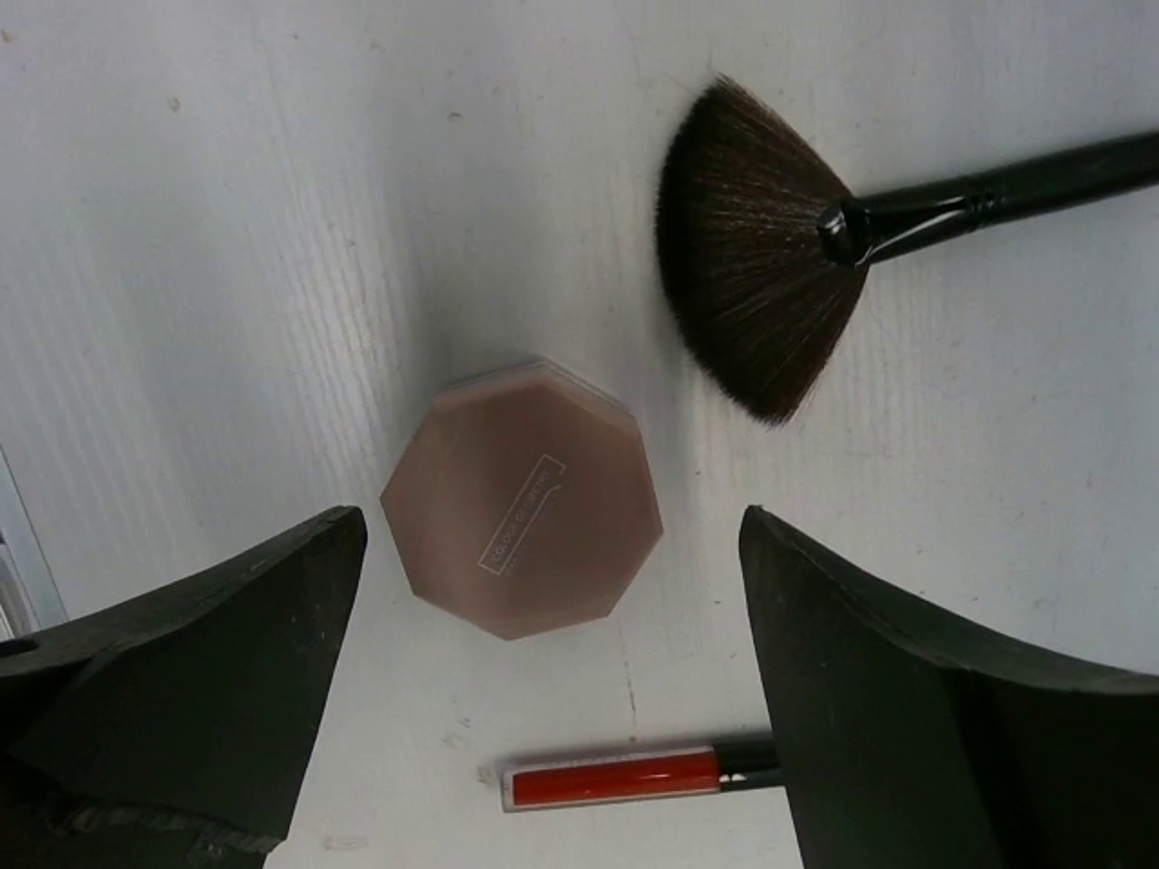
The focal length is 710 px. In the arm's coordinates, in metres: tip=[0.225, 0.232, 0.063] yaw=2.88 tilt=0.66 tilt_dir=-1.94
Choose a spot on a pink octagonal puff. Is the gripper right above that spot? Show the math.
Pink octagonal puff: pixel (522, 522)
Going straight down, the gripper lands at: (547, 498)
Gap right in the picture ~ -0.006 m
Gap up in the picture ~ -0.006 m
Picture right, in the arm's axes = (cos(yaw), sin(yaw)) = (cos(2.88), sin(2.88)) = (-0.966, 0.259)
Picture up, in the arm's axes = (-sin(yaw), cos(yaw)) = (-0.259, -0.966)
Move = gap right * picture right + gap up * picture up = -0.006 * (-0.966, 0.259) + (-0.006) * (-0.259, -0.966) = (0.007, 0.004) m
New position = tip + move = (0.225, 0.232) + (0.007, 0.004) = (0.232, 0.236) m
Distance to move = sqrt(0.007**2 + 0.004**2) = 0.008 m
Lined up (within 0.02 m)? 0.008 < 0.02, so yes
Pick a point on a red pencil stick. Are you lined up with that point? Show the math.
Red pencil stick: pixel (634, 779)
Going straight down, the gripper lands at: (547, 498)
Gap right in the picture ~ 0.027 m
Gap up in the picture ~ -0.097 m
Picture right, in the arm's axes = (cos(yaw), sin(yaw)) = (cos(2.88), sin(2.88)) = (-0.966, 0.259)
Picture up, in the arm's axes = (-sin(yaw), cos(yaw)) = (-0.259, -0.966)
Move = gap right * picture right + gap up * picture up = 0.027 * (-0.966, 0.259) + (-0.097) * (-0.259, -0.966) = (-0.001, 0.101) m
New position = tip + move = (0.225, 0.232) + (-0.001, 0.101) = (0.224, 0.333) m
Distance to move = sqrt((-0.001)**2 + 0.101**2) = 0.101 m
Lined up (within 0.02 m)? 0.101 >= 0.02, so no
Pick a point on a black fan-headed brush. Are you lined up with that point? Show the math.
Black fan-headed brush: pixel (752, 272)
Going straight down, the gripper lands at: (547, 498)
Gap right in the picture ~ 0.050 m
Gap up in the picture ~ 0.053 m
Picture right, in the arm's axes = (cos(yaw), sin(yaw)) = (cos(2.88), sin(2.88)) = (-0.966, 0.259)
Picture up, in the arm's axes = (-sin(yaw), cos(yaw)) = (-0.259, -0.966)
Move = gap right * picture right + gap up * picture up = 0.050 * (-0.966, 0.259) + 0.053 * (-0.259, -0.966) = (-0.062, -0.038) m
New position = tip + move = (0.225, 0.232) + (-0.062, -0.038) = (0.163, 0.194) m
Distance to move = sqrt((-0.062)**2 + (-0.038)**2) = 0.073 m
Lined up (within 0.02 m)? 0.073 >= 0.02, so no
